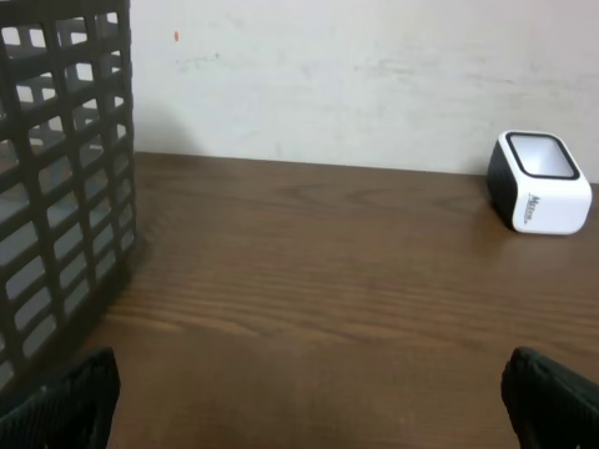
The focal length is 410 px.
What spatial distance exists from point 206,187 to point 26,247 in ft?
1.01

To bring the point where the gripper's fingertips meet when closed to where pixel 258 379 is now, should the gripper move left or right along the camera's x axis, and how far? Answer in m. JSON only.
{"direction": "left", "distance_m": 0.030}

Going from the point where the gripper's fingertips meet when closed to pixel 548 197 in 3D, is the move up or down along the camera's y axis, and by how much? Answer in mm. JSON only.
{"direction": "up", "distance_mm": 64}

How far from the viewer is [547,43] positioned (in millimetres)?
504

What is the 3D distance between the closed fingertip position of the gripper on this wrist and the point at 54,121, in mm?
207

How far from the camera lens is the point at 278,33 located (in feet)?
1.67

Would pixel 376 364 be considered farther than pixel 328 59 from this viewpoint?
No

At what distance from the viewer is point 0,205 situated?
204mm

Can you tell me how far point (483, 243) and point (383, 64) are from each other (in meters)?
0.26

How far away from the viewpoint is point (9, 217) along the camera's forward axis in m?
0.20

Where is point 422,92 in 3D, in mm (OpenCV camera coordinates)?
(166, -178, 542)

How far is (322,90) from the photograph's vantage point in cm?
54.5

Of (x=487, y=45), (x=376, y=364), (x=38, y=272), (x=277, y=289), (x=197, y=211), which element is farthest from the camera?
(x=487, y=45)

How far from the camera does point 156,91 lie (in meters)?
0.55

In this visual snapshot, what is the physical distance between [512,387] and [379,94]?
1.656 ft

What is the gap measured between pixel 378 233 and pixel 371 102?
0.20 meters

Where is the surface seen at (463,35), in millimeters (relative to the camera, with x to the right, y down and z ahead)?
(207, -238, 502)

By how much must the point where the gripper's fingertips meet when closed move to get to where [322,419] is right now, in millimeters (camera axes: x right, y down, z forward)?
(14, 93, 167)

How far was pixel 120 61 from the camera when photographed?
279 mm

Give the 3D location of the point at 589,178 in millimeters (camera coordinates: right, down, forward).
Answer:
(447, -70, 609)

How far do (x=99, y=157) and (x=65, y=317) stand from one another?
0.11 m

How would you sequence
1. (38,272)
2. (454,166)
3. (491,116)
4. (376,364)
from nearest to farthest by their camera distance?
(38,272) < (376,364) < (491,116) < (454,166)

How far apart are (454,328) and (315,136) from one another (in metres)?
0.34

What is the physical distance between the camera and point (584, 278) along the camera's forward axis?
40.8cm

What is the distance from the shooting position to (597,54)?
0.51m

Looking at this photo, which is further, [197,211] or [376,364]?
[197,211]

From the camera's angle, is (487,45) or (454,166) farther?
(454,166)
